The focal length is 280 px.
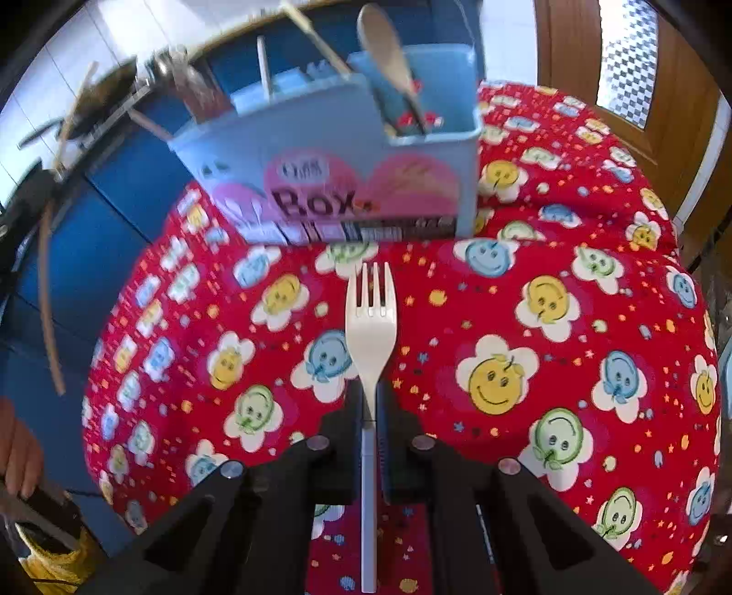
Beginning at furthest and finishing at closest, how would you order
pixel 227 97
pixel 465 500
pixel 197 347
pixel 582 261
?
pixel 197 347
pixel 582 261
pixel 227 97
pixel 465 500

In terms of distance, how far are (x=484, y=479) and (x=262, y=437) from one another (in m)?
0.118

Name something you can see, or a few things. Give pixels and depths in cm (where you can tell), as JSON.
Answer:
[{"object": "wooden spoon", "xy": [389, 60]}, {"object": "utensil box", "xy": [330, 151], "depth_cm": 12.0}, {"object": "white plastic fork", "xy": [371, 321], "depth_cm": 14.4}]

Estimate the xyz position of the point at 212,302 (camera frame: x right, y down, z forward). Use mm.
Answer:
(-119, -12, 194)

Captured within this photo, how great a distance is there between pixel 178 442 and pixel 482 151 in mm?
324

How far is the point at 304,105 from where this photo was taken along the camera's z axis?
96 mm

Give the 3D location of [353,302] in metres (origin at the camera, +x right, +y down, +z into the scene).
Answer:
(-0.007, -0.008, 0.152)

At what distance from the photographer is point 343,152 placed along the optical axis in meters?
0.120

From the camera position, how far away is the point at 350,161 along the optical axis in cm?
12.5

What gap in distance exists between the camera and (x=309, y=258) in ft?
0.603

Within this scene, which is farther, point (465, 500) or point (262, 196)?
point (262, 196)

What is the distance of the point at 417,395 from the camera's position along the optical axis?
12.6 cm

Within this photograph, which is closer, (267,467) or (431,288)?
(267,467)

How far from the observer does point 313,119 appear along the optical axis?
103mm

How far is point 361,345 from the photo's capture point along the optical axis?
13.9 centimetres

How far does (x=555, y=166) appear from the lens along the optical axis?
16.5 cm

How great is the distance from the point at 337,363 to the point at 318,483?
0.264 feet

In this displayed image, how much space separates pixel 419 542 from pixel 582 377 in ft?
0.357
